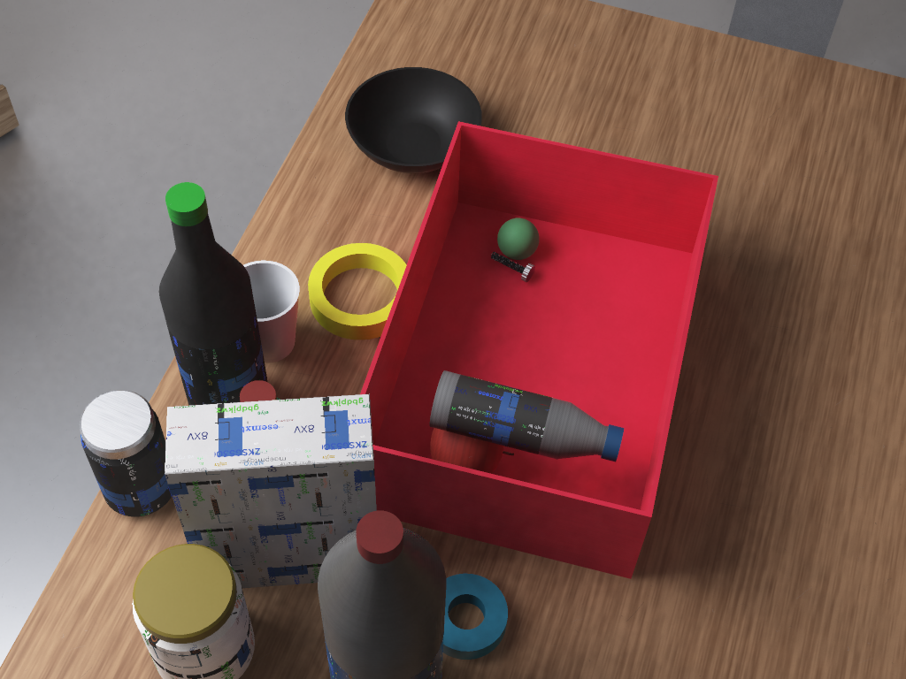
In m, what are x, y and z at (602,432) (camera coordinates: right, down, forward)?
(0.127, 0.079, 1.105)

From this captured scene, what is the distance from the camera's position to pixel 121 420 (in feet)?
3.570

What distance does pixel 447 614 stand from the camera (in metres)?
1.104

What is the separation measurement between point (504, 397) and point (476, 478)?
77 millimetres

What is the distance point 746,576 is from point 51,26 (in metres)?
2.151

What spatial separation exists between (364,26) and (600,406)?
579 mm

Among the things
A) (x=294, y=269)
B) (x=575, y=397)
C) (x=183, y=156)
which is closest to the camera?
(x=575, y=397)

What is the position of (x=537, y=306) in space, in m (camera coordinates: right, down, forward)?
(0.085, -0.033, 1.309)

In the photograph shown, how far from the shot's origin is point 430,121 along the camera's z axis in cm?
144.7

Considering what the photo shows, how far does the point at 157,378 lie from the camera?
227.5 centimetres

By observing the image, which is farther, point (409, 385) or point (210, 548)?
point (409, 385)

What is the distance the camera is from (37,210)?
2.482 metres

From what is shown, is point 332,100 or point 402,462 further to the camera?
point 332,100

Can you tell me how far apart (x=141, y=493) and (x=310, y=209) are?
386mm

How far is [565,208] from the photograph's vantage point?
134.7cm

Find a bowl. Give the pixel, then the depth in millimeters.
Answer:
(410, 117), 1450 millimeters

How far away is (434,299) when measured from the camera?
131.1 cm

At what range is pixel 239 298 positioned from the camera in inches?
42.15
